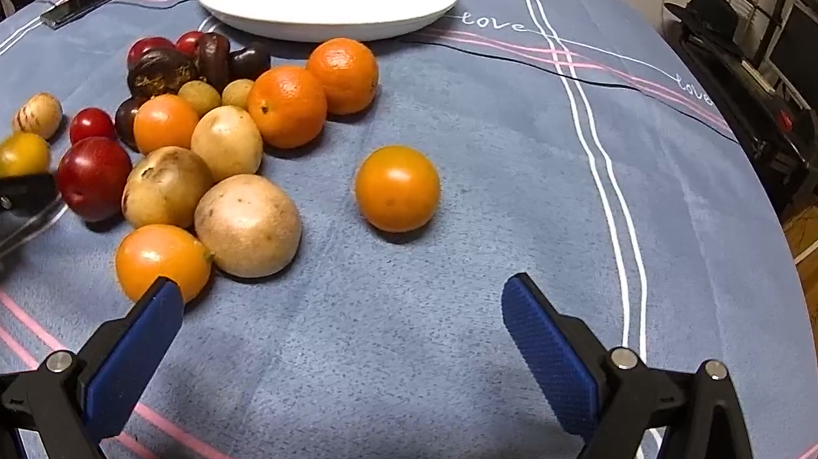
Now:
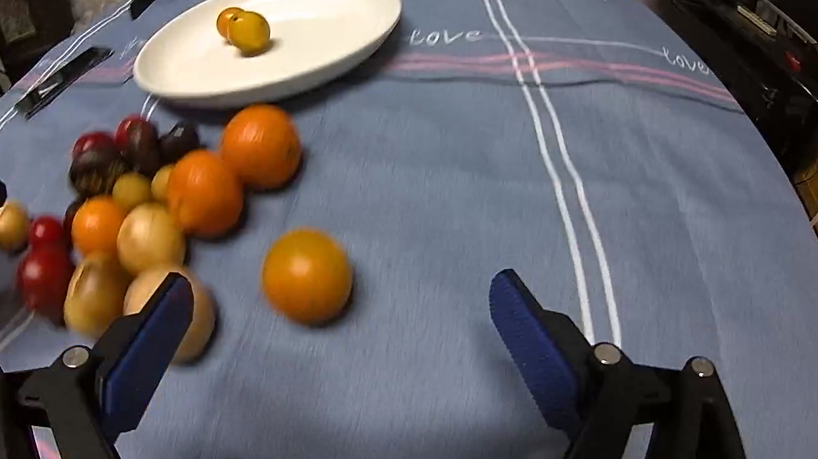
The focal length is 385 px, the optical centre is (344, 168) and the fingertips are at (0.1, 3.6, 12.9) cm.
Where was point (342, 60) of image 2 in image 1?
[409, 21]
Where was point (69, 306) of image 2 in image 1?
[135, 198]
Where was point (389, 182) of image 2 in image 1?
[454, 127]
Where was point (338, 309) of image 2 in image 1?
[425, 219]
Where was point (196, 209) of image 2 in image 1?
[284, 116]
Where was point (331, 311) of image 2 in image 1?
[419, 220]
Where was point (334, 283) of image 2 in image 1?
[431, 190]
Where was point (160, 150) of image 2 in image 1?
[231, 64]
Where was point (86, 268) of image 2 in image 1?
[162, 158]
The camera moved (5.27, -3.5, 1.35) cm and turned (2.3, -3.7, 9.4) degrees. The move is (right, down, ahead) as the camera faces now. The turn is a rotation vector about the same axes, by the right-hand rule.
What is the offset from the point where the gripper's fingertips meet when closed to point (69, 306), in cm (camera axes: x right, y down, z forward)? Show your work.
Match in image 1: (135, 198)
Lens distortion: too large to triangulate
Depth by eye ≈ 14.0 cm
Right of the camera ≈ -13.1 cm
Down from the camera ≈ 6.6 cm
Offset = (right, down, depth) − fingertips = (-13.1, 6.6, 14.0) − (0.1, 3.6, 12.9) = (-13.2, 3.0, 1.1) cm
If I closed now, would that point be between the fingertips? no
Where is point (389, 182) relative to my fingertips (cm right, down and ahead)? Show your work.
Match in image 1: (454, 127)
Lens distortion: small
Corrected for the turn = (454, 127) rotated by (-2.3, 3.7, -9.4) degrees = (474, 122)
Disparity in x = 474 − 389 = 85 px
Pixels from centre = 474 − 344 = 130 px
Depth = (focal length × move right − pixels from centre × move ahead) ÷ disparity = (385 × 5.27 − 130 × 1.35) ÷ 85 = (2028.95 − 175.5) ÷ 85 = 1853.45 ÷ 85 = 21.8 cm
Right of the camera = (x − centre x) × depth ÷ focal length = (389 − 344) × 21.8 ÷ 385 = 2.5 cm
Down from the camera = (y − centre y) × depth ÷ focal length = (182 − 168) × 21.8 ÷ 385 = 0.8 cm
Offset = (right, down, depth) − fingertips = (2.5, 0.8, 21.8) − (0.1, 3.6, 12.9) = (2.4, -2.8, 8.9) cm
If I closed now, would that point be between the fingertips? no
